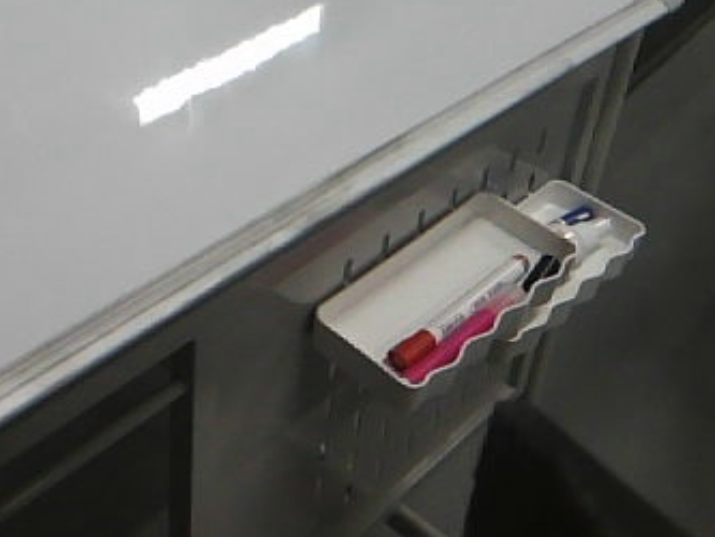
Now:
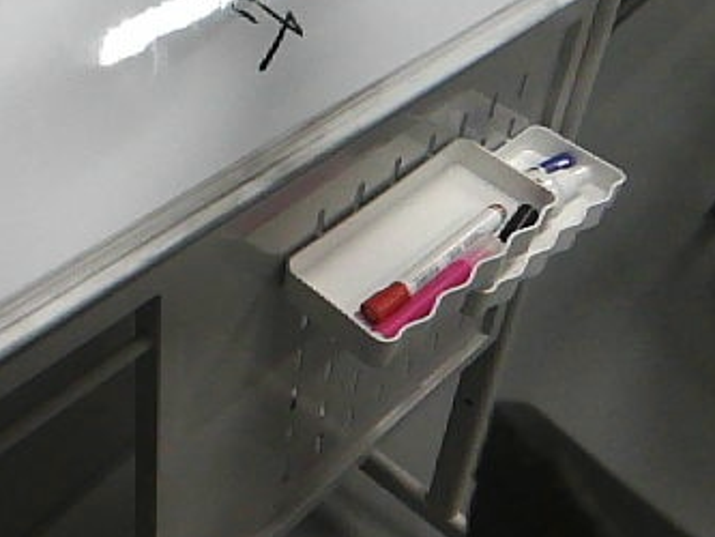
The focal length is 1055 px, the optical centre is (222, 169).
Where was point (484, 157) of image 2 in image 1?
[506, 210]
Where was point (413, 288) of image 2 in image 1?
[439, 336]
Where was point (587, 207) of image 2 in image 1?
[608, 258]
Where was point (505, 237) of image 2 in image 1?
[528, 286]
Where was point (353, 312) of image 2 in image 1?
[380, 359]
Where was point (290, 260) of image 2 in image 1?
[319, 309]
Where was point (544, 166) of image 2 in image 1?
[565, 219]
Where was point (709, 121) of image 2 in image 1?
out of view
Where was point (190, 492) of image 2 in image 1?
out of view
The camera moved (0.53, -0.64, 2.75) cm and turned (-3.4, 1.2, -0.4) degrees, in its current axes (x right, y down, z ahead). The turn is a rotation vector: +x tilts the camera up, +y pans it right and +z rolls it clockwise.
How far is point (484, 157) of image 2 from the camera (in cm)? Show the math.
Match in image 1: (506, 210)
Lens distortion: small
Corrected for the turn = (506, 210) rotated by (3.4, -1.2, 0.4) degrees = (482, 149)
Parallax in y = 149 - 157 = -8 px, too small to triangulate
Depth by eye: about 76.4 cm
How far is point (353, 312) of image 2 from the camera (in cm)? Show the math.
Match in image 1: (380, 359)
Lens distortion: small
Corrected for the turn = (380, 359) rotated by (3.4, -1.2, 0.4) degrees = (355, 296)
Parallax in y = 296 - 312 = -16 px
Pixels from centre = 296 - 169 = 127 px
Depth = (focal length * move down - pixels from centre * move ahead) / parallax = (1055 * (-0.64) - 127 * 2.75) / (-16) = (-675.2 - 349.25) / (-16) = -1024.45 / (-16) = 64.0 cm
